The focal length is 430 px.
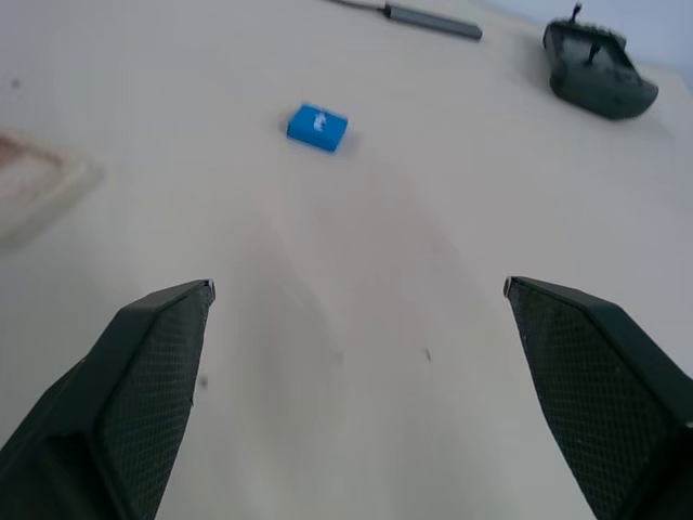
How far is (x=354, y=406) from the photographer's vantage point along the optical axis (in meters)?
0.156

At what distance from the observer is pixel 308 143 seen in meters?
0.264

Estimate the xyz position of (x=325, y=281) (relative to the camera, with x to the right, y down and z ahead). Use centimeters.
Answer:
(-0.7, 1.0, 19.5)

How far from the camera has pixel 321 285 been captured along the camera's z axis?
0.633 feet

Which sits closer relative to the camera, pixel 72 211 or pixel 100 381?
pixel 100 381

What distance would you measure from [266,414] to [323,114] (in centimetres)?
19.2

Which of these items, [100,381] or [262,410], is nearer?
[100,381]

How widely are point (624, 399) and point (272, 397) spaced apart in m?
0.113

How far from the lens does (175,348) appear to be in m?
0.080

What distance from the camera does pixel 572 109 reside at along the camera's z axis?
0.405 metres

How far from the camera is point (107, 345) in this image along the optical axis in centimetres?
6.6

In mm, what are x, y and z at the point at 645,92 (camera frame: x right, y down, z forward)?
(283, -154, 391)

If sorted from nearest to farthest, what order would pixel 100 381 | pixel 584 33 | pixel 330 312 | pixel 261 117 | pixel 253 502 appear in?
pixel 100 381 < pixel 253 502 < pixel 330 312 < pixel 261 117 < pixel 584 33

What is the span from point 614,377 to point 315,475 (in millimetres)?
102

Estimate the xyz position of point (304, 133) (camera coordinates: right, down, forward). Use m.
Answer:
(-0.021, -0.076, 0.259)

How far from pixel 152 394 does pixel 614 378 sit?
7.3 cm

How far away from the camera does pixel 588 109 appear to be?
15.96 inches

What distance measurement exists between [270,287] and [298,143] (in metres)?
0.116

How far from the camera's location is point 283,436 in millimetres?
143

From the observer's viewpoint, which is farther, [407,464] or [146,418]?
[407,464]

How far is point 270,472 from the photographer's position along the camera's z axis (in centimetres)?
13.3

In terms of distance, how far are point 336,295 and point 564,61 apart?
371 mm

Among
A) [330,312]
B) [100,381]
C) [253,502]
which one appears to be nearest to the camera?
[100,381]
